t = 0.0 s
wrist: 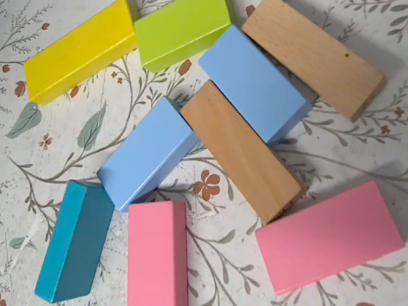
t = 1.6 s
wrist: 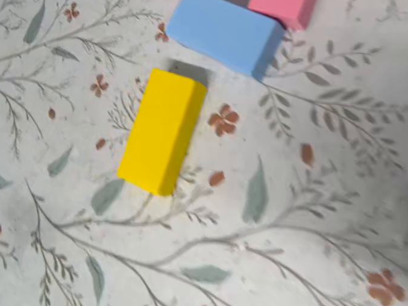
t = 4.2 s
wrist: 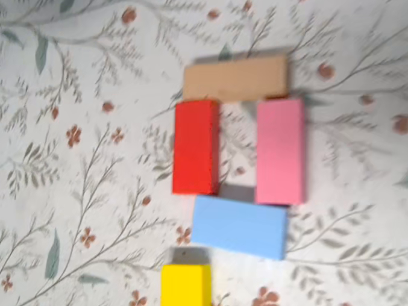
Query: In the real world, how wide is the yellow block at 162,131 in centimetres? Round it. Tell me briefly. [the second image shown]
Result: About 3cm, judging by the image.
